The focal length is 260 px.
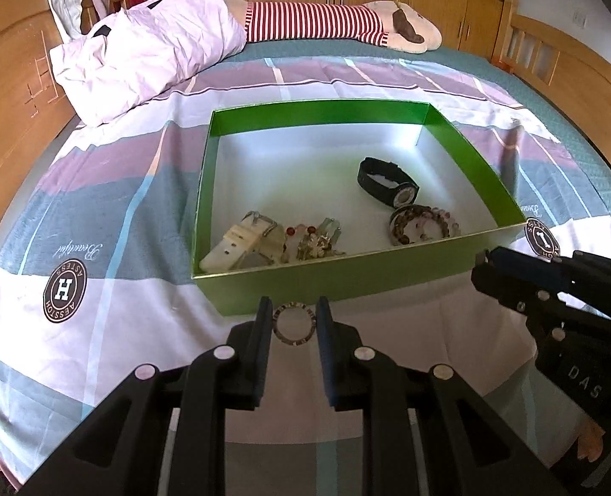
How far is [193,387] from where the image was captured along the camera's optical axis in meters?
0.061

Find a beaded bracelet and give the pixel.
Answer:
[424, 224]

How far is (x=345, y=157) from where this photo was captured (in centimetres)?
31.1

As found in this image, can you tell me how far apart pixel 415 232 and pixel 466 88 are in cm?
62.9

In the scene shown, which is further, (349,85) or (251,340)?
(349,85)

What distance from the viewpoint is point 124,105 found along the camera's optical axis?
0.392 m

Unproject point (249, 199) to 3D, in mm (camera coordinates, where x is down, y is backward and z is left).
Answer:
(-52, -269, 59)

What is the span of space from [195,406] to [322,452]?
0.143 meters

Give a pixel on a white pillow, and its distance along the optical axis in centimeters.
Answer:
(144,58), 38.0 centimeters

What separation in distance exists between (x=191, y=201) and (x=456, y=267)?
0.278m

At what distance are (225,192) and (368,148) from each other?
0.192 m

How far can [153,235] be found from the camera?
0.238 m

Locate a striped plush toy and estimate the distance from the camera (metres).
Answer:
[335,22], 0.682 metres

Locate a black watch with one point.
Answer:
(388, 180)

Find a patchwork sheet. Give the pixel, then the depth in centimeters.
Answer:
(81, 223), 24.6 centimeters

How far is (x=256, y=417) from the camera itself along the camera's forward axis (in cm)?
15.7

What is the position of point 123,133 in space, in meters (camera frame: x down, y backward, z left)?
(-0.211, -0.362, 0.335)

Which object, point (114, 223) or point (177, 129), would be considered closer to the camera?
point (114, 223)

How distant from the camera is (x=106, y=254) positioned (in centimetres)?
22.5

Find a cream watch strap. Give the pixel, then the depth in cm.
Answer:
[246, 242], 16.7 cm

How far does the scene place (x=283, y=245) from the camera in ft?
0.732

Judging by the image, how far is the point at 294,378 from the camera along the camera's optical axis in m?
0.175
